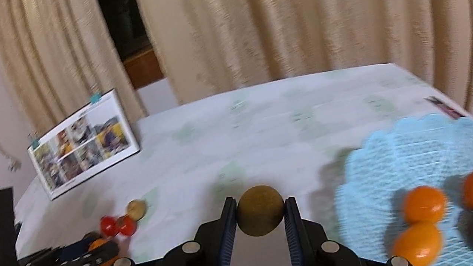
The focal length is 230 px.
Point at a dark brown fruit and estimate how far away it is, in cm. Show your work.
Position in the image: (259, 213)
Endpoints: (260, 185), (260, 236)
Apparent size = 236 - 185 = 51 px
Physical size ≈ 2.8 cm
Distance from the camera = focal length * physical size / apparent size = 230 * 2.8 / 51 = 12.6 cm
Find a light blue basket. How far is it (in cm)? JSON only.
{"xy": [435, 151], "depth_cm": 19.1}
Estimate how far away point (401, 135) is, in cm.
20.0
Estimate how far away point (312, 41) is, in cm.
64.1
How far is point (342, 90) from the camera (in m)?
0.40
